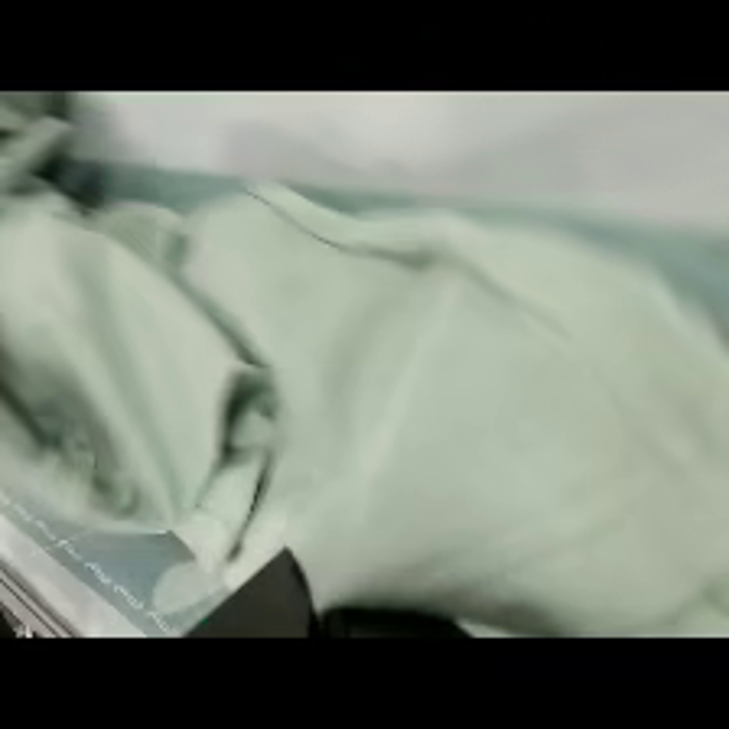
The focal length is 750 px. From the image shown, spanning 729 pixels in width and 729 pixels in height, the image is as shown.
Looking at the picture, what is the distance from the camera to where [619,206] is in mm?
202

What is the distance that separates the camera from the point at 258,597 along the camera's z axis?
0.482ft

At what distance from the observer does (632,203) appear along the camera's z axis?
199mm

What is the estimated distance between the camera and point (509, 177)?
0.22m

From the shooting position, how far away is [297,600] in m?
0.15
